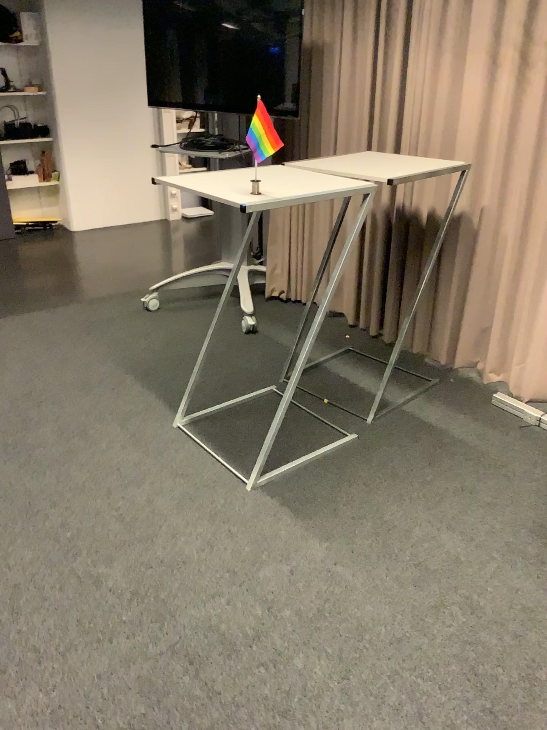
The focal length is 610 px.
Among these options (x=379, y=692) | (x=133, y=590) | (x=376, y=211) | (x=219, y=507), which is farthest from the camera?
(x=376, y=211)

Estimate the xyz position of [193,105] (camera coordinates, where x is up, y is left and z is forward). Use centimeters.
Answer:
(152, 48, 367)

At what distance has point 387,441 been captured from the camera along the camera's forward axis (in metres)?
2.67

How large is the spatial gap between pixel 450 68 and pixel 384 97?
0.43 meters

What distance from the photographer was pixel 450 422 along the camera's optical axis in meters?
2.83

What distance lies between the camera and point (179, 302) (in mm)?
4215

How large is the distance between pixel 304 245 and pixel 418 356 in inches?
44.3

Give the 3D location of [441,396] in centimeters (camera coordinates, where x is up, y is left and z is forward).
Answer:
(-20, -85, 304)

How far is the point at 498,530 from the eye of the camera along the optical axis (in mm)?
2146

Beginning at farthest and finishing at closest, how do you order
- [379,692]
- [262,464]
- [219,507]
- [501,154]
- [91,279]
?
1. [91,279]
2. [501,154]
3. [262,464]
4. [219,507]
5. [379,692]

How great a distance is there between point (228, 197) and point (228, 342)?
5.34 feet

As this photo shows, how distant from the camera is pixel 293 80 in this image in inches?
136

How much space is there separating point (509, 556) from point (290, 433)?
3.39ft

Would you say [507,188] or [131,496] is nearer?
[131,496]

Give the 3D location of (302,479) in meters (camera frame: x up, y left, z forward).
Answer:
(-0.49, -0.12, 2.42)

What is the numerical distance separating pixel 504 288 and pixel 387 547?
148cm

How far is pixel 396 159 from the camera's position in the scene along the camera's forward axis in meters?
2.74

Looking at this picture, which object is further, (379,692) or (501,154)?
(501,154)

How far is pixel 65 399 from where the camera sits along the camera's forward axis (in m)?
2.96

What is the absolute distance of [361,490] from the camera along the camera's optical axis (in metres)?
2.36

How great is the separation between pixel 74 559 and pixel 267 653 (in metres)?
0.74

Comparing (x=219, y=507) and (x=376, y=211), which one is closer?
(x=219, y=507)

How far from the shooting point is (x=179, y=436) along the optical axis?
269 cm
